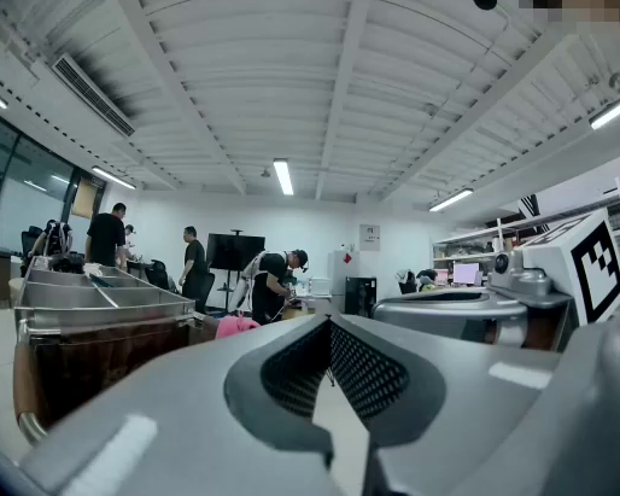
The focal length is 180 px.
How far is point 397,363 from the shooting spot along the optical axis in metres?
0.063

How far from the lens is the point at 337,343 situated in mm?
105

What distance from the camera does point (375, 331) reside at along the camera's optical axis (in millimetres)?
90

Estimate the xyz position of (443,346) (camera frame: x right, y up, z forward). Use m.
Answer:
(0.058, -0.046, 0.066)

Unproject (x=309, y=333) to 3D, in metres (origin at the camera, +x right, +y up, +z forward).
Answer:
(-0.001, -0.047, 0.097)

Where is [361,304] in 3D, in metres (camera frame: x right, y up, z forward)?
(0.866, -0.991, 3.045)

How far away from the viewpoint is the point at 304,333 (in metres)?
0.093

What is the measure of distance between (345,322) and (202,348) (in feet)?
0.247

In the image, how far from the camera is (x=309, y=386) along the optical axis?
0.096m

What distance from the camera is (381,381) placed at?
0.069m

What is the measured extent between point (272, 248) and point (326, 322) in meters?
3.891

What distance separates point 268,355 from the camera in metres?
0.072

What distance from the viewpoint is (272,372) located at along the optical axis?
71 mm

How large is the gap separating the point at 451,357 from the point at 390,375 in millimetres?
26

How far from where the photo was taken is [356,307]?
10.033 ft
